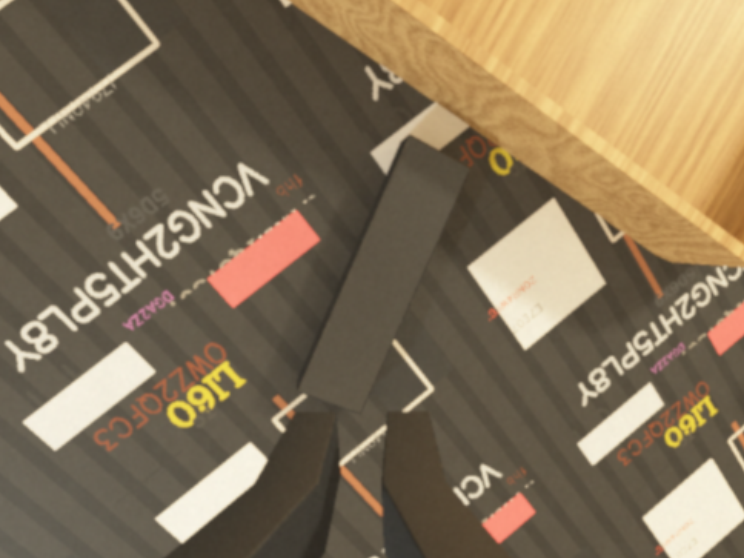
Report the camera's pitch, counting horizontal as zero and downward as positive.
80°
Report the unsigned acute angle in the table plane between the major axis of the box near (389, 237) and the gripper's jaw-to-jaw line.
64°
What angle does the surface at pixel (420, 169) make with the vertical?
90°
